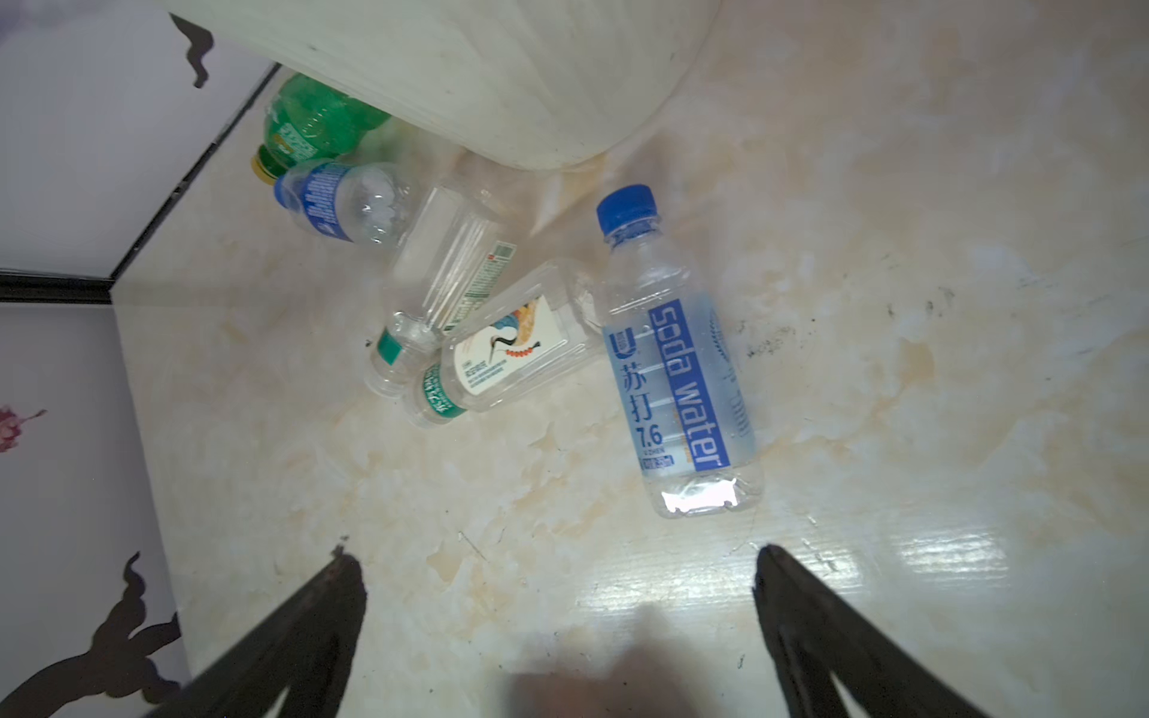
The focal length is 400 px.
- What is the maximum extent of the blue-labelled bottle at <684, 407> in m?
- ~0.159 metres
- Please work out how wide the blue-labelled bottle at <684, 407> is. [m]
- ~0.055 metres
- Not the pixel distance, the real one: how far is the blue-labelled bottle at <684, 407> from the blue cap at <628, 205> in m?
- ~0.103 metres
